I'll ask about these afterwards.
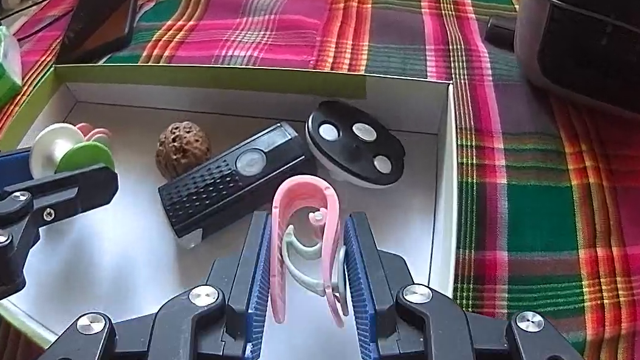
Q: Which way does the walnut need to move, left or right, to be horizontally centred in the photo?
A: right
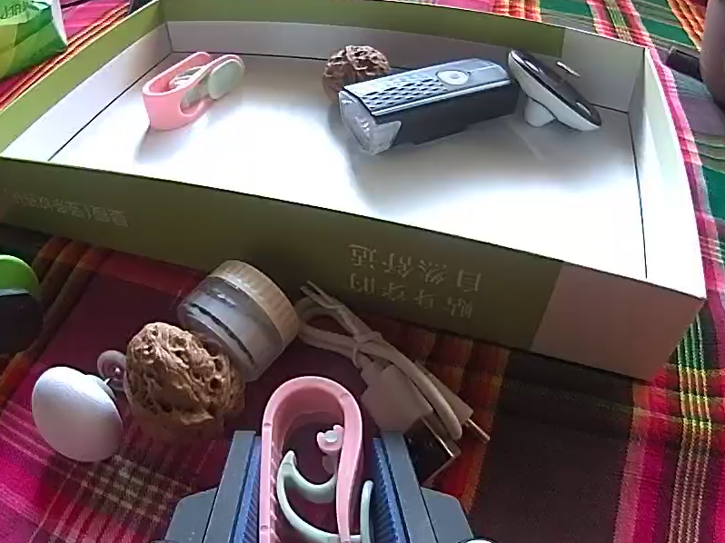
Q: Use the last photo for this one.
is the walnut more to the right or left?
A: left
